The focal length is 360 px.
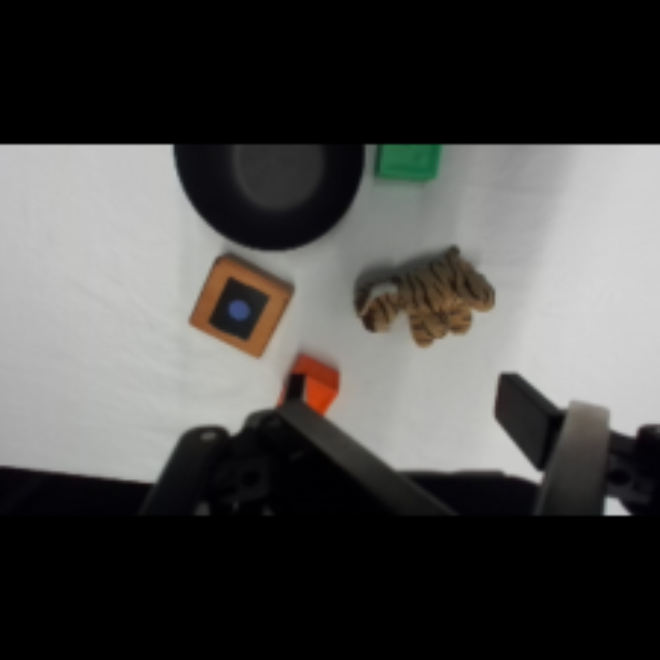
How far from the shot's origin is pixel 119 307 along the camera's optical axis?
440 millimetres

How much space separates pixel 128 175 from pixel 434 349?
40.5cm

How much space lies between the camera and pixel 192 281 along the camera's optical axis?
0.426 metres

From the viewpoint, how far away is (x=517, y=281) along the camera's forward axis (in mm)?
414

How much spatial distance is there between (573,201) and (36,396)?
2.317ft

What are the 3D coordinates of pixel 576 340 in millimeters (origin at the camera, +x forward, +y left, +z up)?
(434, -298, -7)

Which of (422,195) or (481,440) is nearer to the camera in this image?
(422,195)

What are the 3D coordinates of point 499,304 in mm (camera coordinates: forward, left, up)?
(423, -200, 35)

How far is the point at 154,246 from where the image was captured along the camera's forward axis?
16.31 inches

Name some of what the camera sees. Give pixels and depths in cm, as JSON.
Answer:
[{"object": "orange cube", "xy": [313, 387], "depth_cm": 41.4}, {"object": "black bowl", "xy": [269, 192], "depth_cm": 39.1}, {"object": "green cube", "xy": [408, 160], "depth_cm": 33.3}, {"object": "tiger", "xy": [428, 296], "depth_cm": 35.9}]

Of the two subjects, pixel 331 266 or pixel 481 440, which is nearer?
pixel 331 266

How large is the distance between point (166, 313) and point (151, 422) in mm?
163

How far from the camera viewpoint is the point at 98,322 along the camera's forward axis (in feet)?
1.466

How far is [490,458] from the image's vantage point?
1.616 ft

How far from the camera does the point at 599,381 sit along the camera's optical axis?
0.451 m

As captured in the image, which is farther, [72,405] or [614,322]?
[72,405]

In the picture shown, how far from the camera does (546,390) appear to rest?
457 millimetres

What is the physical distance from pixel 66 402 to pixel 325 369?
0.359m
